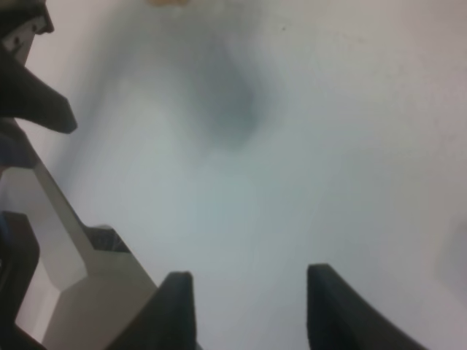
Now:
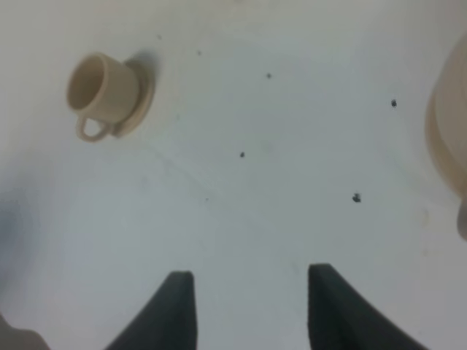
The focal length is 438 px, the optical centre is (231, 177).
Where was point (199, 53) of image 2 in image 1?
out of view
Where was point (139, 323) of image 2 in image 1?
on the gripper
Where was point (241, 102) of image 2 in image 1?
out of view
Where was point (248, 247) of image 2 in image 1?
[333, 42]
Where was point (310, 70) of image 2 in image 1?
out of view
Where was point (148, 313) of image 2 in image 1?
on the gripper
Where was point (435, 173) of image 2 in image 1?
out of view
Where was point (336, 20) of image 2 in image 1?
out of view
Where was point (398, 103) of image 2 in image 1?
out of view
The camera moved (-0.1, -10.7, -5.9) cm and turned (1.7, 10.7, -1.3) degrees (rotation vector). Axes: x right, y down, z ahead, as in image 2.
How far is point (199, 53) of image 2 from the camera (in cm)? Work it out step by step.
Same point in image 1: out of view, so can't triangulate
Estimated depth ≈ 35.8 cm
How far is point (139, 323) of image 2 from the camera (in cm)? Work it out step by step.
Same point in image 1: it moves with the camera, so can't triangulate
Estimated depth ≈ 9.0 cm
